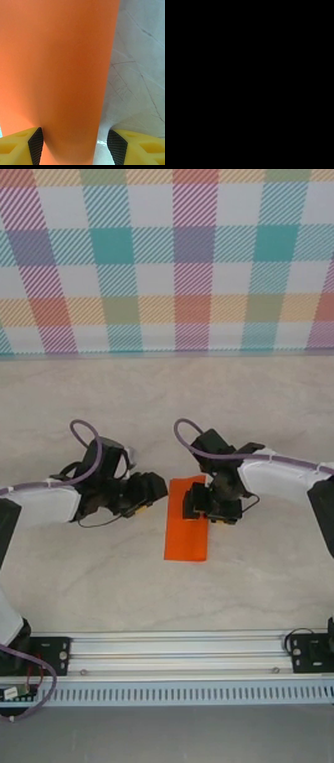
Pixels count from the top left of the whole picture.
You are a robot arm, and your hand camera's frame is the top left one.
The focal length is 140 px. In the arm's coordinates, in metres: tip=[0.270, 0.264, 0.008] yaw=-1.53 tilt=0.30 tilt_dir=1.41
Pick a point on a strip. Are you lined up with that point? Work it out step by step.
Strip: at (49, 61)
Going straight down, the gripper lands at: (77, 133)
Offset right in the picture: about -0.016 m
Offset up in the picture: about 0.049 m
Picture right, in the arm's axes = (cos(yaw), sin(yaw)) = (cos(-1.53), sin(-1.53)) = (0.041, -0.999)
Picture up, in the arm's axes = (-sin(yaw), cos(yaw)) = (0.999, 0.041)
Move = offset right * picture right + offset up * picture up = -0.016 * (0.041, -0.999) + 0.049 * (0.999, 0.041) = (0.048, 0.018) m
Goal = tip + move = (0.270, 0.264) + (0.048, 0.018) = (0.318, 0.282) m
Length of the move = sqrt(0.048^2 + 0.018^2) = 0.051 m
Lined up (within 0.02 m)? 0.051 >= 0.02, so no
